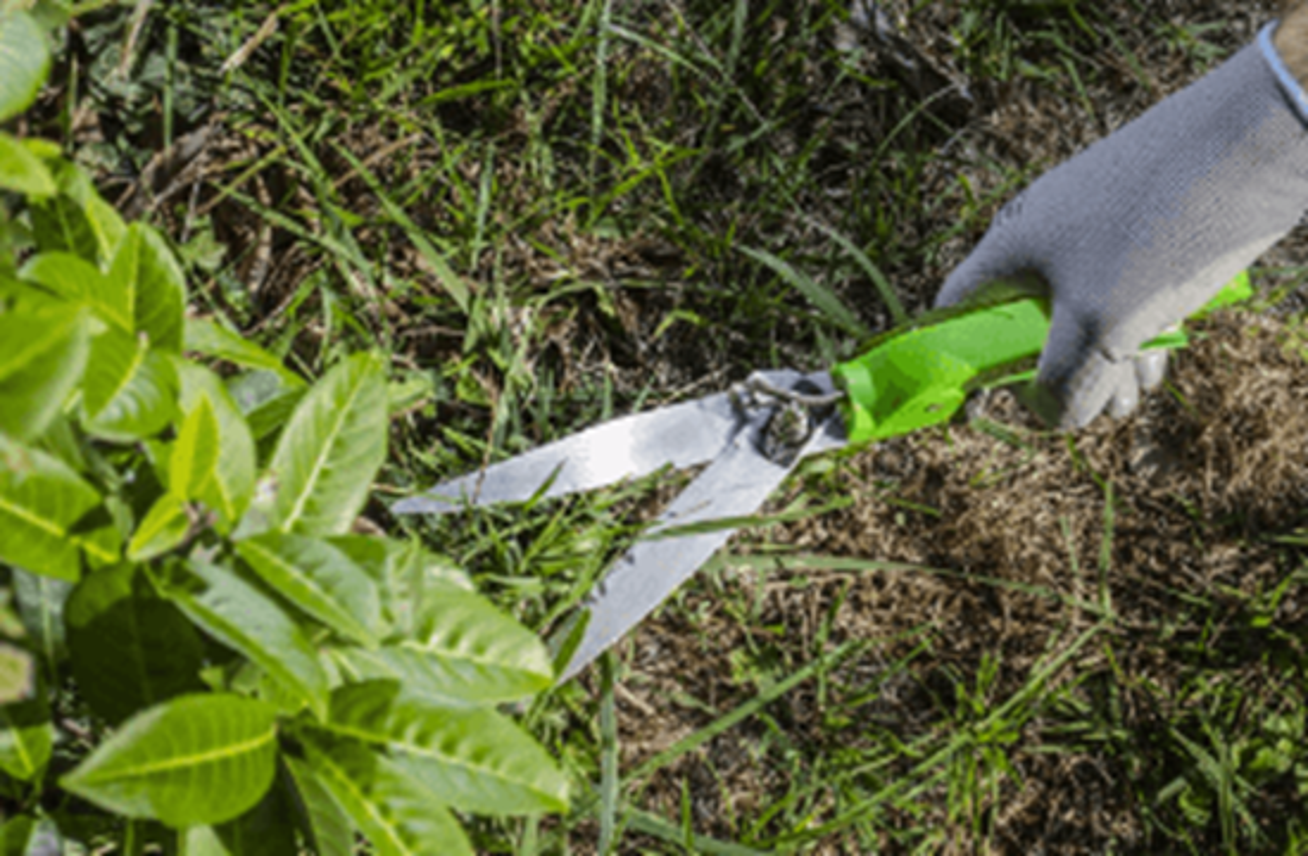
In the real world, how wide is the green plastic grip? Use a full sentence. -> To fit around the green plastic grip, the fingers should spread 3.3 cm.
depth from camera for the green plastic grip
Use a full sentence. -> The camera is separated from the green plastic grip by 57.5 cm.
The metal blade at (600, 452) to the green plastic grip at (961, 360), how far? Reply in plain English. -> Straight-line distance, the metal blade at (600, 452) to the green plastic grip at (961, 360): 13.7 cm.
